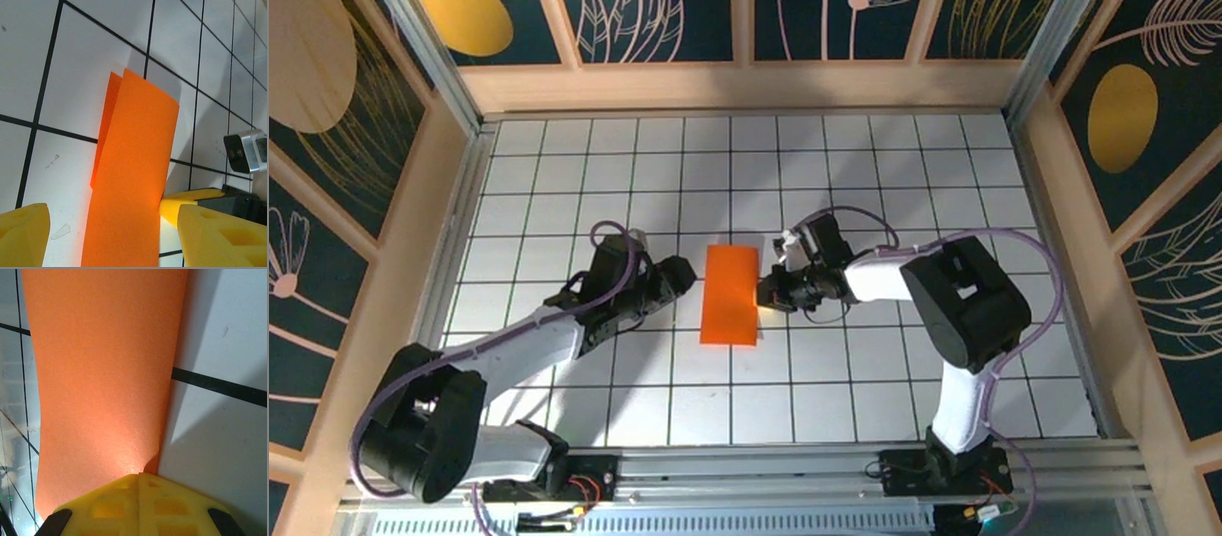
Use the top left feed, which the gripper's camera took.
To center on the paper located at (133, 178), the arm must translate right.
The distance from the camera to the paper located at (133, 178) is 20.1 cm.
